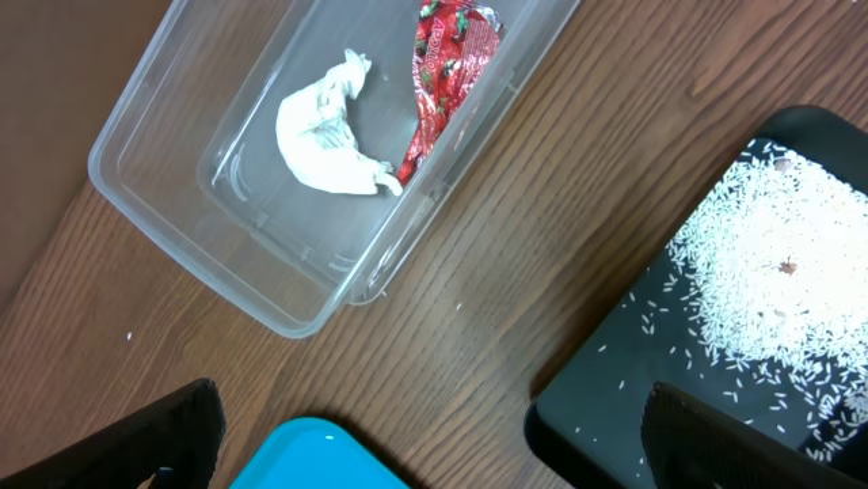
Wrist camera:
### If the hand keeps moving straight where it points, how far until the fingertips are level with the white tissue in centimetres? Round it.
23 centimeters.

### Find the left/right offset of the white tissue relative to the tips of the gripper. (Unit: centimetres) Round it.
7 centimeters to the left.

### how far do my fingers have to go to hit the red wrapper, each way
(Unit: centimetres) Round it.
2 centimeters to the right, 8 centimeters up, 25 centimeters forward.

